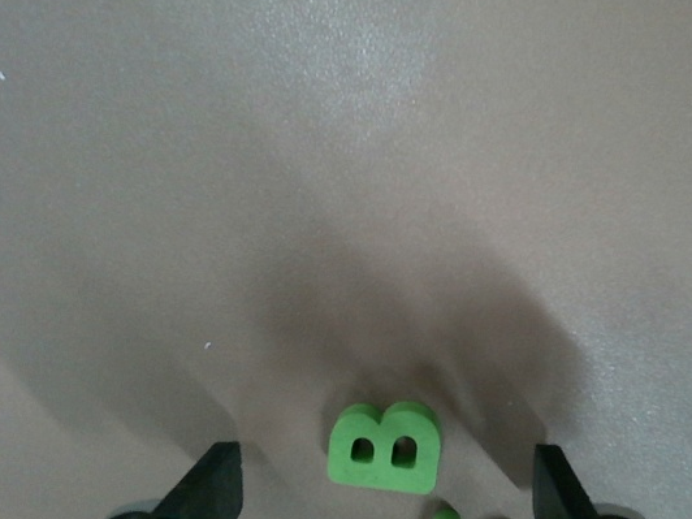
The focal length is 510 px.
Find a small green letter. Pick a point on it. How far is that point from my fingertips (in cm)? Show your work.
Where the fingertips would meet: at (387, 473), depth ≈ 16.4 cm
Small green letter: at (390, 449), depth ≈ 14.2 cm
Forward = object depth − fingertip depth = 14.2 − 16.4 = -2.2 cm
Right of the fingertips ≈ 0.2 cm
Down from the fingertips ≈ -1.5 cm
Total distance = √(forward² + right² + down²) = √((-2.2)² + 0.2² + (-1.5)²) = 2.7 cm
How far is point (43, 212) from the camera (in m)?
0.140
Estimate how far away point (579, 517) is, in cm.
11.4
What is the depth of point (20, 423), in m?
0.152
